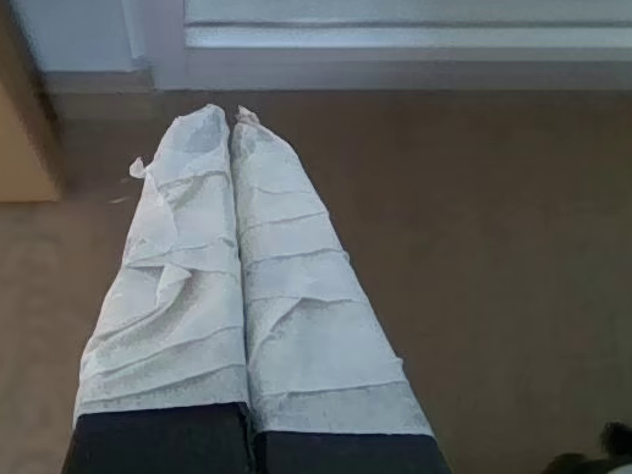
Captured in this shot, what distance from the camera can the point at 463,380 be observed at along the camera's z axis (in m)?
0.751

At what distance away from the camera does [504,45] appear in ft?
2.539

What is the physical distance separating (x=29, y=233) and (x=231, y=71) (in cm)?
25.2

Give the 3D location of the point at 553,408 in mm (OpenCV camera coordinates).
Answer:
(197, 146, 756)

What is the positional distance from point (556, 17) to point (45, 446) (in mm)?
609

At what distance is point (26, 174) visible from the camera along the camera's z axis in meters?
0.651

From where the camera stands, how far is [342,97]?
81.5 cm

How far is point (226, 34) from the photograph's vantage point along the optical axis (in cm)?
74.3

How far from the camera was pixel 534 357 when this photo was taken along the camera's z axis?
76.6 cm

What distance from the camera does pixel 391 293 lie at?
2.505ft

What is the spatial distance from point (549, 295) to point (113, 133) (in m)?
0.433

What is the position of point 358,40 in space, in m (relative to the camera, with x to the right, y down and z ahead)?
(0.038, -0.184, 0.758)

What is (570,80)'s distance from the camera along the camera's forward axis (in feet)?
2.726

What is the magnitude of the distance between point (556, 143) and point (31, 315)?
1.740 ft

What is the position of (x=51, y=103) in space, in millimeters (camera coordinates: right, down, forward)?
(-256, -130, 739)

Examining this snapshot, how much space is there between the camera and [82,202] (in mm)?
741

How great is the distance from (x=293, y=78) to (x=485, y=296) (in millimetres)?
271
